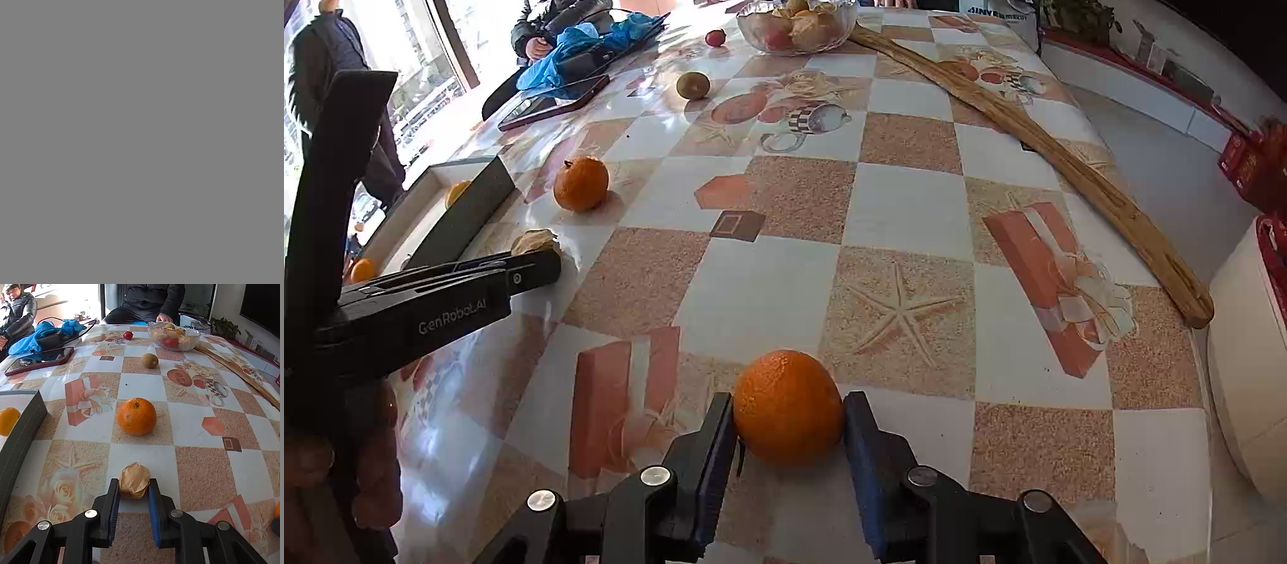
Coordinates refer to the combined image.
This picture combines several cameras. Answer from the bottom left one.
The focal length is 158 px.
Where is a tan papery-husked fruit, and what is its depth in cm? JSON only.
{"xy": [134, 478], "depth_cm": 11.0}
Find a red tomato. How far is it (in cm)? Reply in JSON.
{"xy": [128, 335], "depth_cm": 31.0}
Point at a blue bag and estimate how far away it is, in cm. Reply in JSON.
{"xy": [27, 344], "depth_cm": 27.6}
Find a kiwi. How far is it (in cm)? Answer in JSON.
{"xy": [150, 360], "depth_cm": 22.2}
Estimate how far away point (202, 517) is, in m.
0.115
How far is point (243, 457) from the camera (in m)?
0.149
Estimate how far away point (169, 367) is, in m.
0.245
